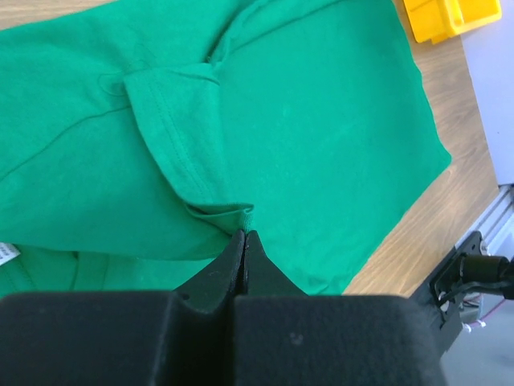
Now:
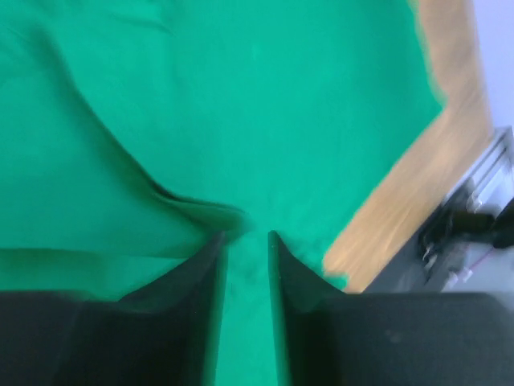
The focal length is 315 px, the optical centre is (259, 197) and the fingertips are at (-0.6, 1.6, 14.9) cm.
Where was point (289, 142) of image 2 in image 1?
[312, 187]
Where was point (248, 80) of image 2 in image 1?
[278, 132]
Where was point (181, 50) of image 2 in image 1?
[225, 106]
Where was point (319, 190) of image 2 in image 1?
[337, 232]
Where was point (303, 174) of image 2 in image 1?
[323, 216]
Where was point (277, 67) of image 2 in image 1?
[303, 123]
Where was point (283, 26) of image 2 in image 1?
[308, 89]
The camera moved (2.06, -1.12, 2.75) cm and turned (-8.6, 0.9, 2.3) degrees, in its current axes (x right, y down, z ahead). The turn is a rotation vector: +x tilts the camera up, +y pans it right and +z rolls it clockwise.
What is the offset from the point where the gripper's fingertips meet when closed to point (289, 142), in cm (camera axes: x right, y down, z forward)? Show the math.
In image 1: (312, 187)
Lens distortion: small
With the camera's turn undone = (312, 187) rotated by (8.6, -0.9, -2.3) degrees = (306, 137)
Disparity in x = 306 - 289 = 17 px
Pixels from centre = 306 - 259 = 47 px
Depth = (focal length * move right - pixels from centre * move ahead) / disparity = (315 * 2.06 - 47 * 2.75) / 17 = (648.9 - 129.25) / 17 = 519.65 / 17 = 30.6 cm
Right of the camera = (x - centre x) * depth / focal length = (289 - 259) * 30.6 / 315 = 2.9 cm
Down from the camera = (y - centre y) * depth / focal length = (142 - 197) * 30.6 / 315 = -5.3 cm
From the fingertips = (right, down, depth) - fingertips = (2.9, -5.3, 30.6) - (-0.6, 1.6, 14.9) = (3.5, -6.9, 15.7) cm
Would the fingertips close on that exact spot? no
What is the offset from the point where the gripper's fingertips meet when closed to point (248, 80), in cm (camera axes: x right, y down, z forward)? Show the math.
In image 1: (278, 132)
Lens distortion: small
With the camera's turn undone = (278, 132) rotated by (8.6, -0.9, -2.3) degrees = (270, 80)
Disparity in x = 270 - 248 = 22 px
Pixels from centre = 270 - 259 = 11 px
Depth = (focal length * move right - pixels from centre * move ahead) / disparity = (315 * 2.06 - 11 * 2.75) / 22 = (648.9 - 30.25) / 22 = 618.65 / 22 = 28.1 cm
Right of the camera = (x - centre x) * depth / focal length = (248 - 259) * 28.1 / 315 = -1.0 cm
Down from the camera = (y - centre y) * depth / focal length = (80 - 197) * 28.1 / 315 = -10.4 cm
From the fingertips = (right, down, depth) - fingertips = (-1.0, -10.4, 28.1) - (-0.6, 1.6, 14.9) = (-0.4, -12.0, 13.2) cm
Would the fingertips close on that exact spot? no
